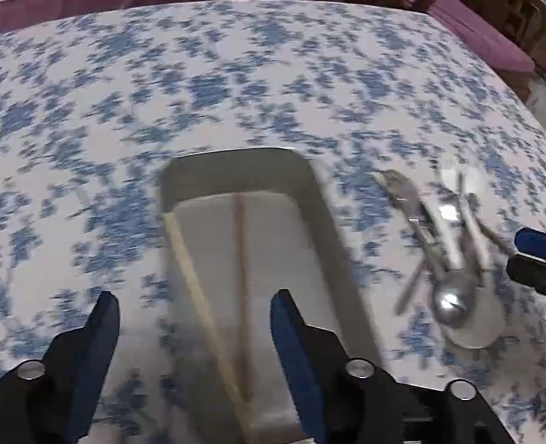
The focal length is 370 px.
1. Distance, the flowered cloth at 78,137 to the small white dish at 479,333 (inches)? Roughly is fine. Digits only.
17
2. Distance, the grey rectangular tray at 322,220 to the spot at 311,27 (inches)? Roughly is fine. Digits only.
16
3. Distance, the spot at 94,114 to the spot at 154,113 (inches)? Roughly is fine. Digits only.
3
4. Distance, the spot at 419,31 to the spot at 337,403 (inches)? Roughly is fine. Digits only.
30
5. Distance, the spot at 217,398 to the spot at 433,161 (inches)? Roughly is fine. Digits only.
13
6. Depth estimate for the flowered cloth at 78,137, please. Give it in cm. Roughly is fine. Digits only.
33
